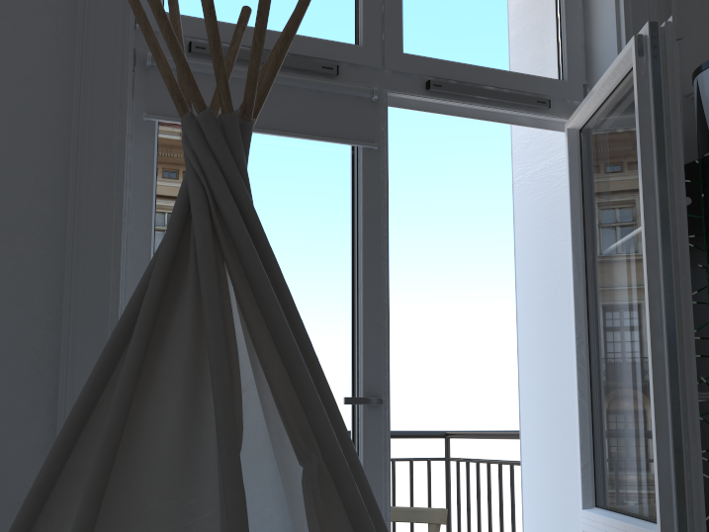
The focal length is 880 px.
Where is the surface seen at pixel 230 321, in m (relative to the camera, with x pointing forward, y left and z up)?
(1.08, 0.15, -0.07)

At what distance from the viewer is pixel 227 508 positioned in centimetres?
92

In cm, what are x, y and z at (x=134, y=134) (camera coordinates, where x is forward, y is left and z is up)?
(196, 49, 29)

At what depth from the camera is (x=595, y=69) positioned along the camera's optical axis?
8.00 feet

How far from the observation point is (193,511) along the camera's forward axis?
1.02m

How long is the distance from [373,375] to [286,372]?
101 cm

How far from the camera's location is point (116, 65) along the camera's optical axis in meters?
1.81

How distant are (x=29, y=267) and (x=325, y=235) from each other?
27.4 inches

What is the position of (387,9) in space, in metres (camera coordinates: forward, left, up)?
(2.26, -0.08, 0.65)

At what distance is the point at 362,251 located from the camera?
2.12 m

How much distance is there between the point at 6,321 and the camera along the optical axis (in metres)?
1.68

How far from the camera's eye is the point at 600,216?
2183 mm

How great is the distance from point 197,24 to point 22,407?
963 millimetres

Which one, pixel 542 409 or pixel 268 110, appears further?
pixel 542 409

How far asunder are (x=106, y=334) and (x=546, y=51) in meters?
1.45

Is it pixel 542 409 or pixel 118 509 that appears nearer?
pixel 118 509

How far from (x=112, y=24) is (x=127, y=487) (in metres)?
1.15

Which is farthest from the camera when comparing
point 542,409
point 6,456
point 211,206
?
point 542,409

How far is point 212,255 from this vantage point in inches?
43.2

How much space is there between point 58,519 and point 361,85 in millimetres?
1417

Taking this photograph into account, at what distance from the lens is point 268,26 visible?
215cm

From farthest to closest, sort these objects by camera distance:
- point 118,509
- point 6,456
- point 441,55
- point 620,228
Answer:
point 441,55
point 620,228
point 6,456
point 118,509

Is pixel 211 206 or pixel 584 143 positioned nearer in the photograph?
pixel 211 206
